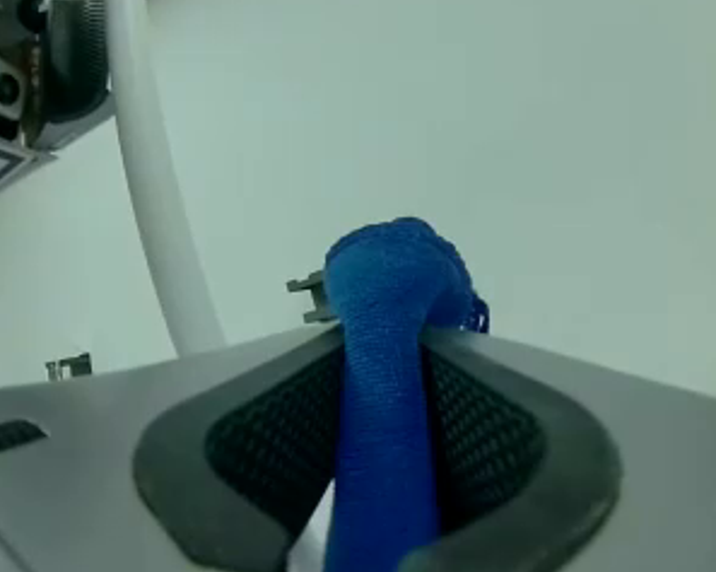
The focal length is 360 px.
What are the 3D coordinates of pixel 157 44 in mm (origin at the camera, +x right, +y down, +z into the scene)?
(-795, -839, 1080)

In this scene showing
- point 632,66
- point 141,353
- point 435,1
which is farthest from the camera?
point 141,353

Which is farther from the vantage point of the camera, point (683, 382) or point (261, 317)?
point (261, 317)

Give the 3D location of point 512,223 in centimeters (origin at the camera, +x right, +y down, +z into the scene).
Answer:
(29.3, -10.6, 65.4)

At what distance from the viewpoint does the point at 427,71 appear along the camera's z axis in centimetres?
69.3

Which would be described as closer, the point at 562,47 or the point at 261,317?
the point at 562,47

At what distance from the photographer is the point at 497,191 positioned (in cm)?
66.0

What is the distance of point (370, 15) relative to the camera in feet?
2.419

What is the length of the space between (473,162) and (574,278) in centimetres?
29.7

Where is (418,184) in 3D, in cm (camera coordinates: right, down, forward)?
(12.4, -20.4, 72.5)

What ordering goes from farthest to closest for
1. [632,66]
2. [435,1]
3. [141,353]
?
1. [141,353]
2. [435,1]
3. [632,66]

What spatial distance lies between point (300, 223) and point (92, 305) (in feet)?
3.099

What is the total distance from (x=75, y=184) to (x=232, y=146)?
36.15 inches

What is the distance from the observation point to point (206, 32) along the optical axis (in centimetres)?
97.1

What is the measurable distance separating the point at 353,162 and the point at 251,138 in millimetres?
317

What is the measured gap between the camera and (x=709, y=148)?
1.574 ft

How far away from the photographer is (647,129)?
0.526 metres

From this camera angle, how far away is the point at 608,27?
520 mm

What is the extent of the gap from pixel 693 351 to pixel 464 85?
2.287 ft

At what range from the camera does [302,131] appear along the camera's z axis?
83.2cm

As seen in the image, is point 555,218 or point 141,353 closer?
point 555,218

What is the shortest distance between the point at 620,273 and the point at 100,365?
1547 mm

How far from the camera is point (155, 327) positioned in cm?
107.5
